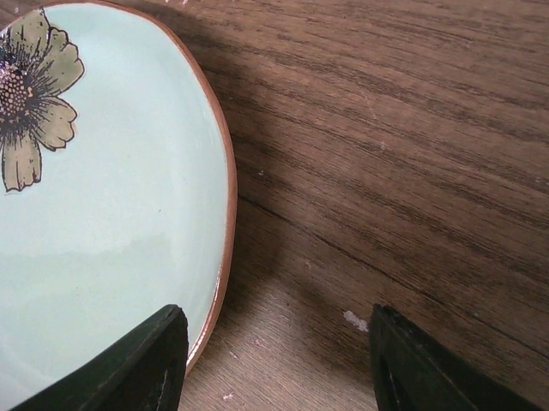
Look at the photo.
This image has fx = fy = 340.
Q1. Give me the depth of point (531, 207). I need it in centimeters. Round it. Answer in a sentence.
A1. In this image, the depth of point (531, 207) is roughly 10cm.

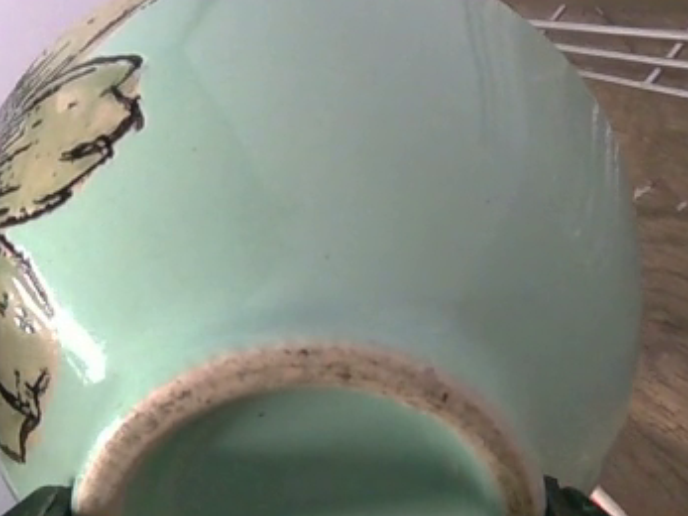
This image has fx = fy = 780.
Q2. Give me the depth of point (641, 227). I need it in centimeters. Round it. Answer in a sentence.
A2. In this image, the depth of point (641, 227) is roughly 32cm.

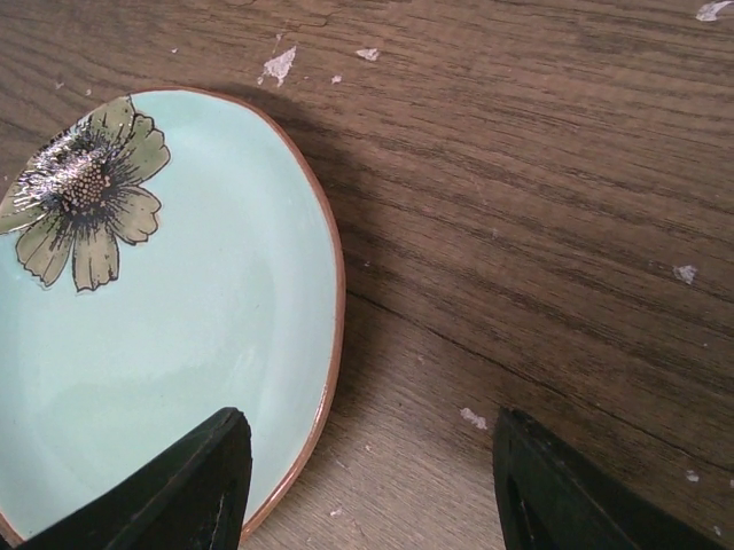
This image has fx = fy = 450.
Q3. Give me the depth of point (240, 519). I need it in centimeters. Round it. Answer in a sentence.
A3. In this image, the depth of point (240, 519) is roughly 9cm.

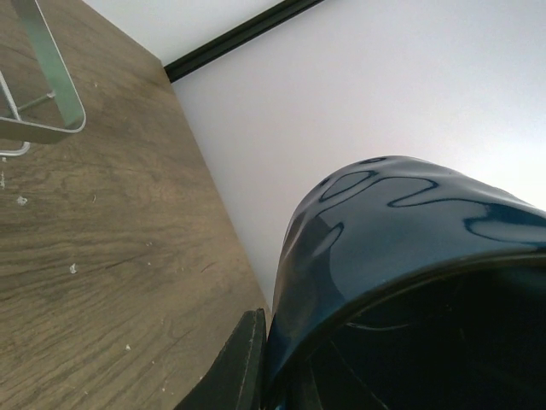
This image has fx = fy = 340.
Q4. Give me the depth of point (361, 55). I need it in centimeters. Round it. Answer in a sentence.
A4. In this image, the depth of point (361, 55) is roughly 73cm.

